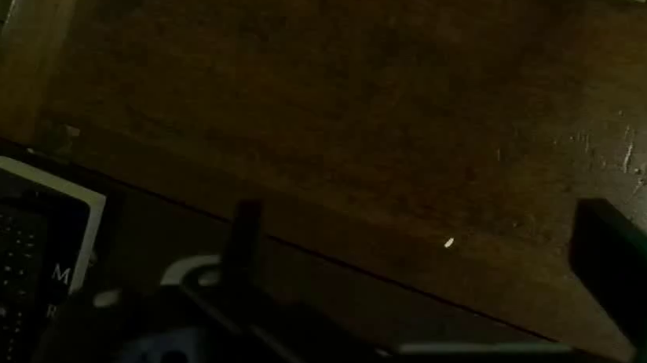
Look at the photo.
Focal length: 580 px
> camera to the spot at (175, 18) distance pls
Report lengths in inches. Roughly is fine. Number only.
19
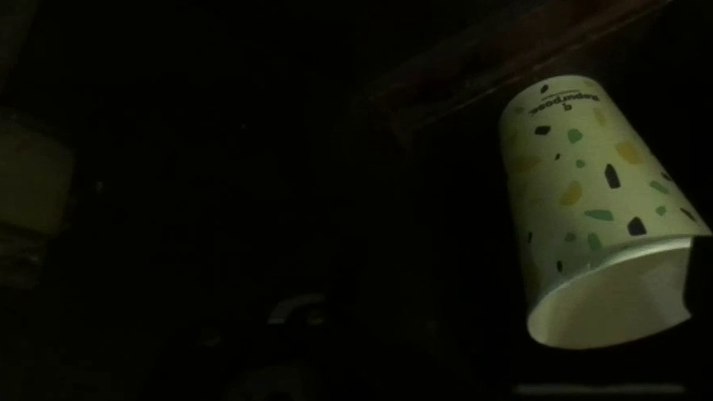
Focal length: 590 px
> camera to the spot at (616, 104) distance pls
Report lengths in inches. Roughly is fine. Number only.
12
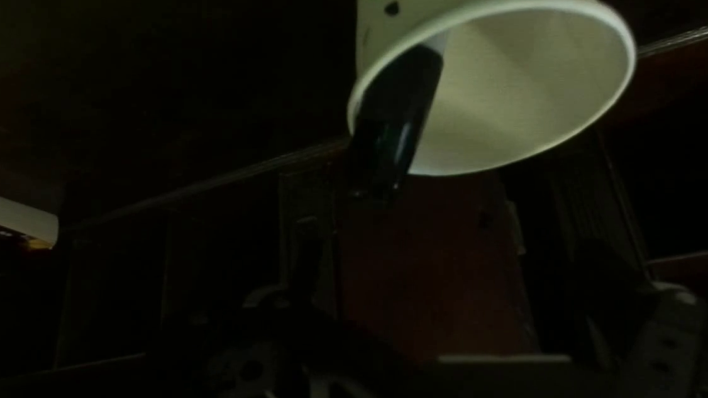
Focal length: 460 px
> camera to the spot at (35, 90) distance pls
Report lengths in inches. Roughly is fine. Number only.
11
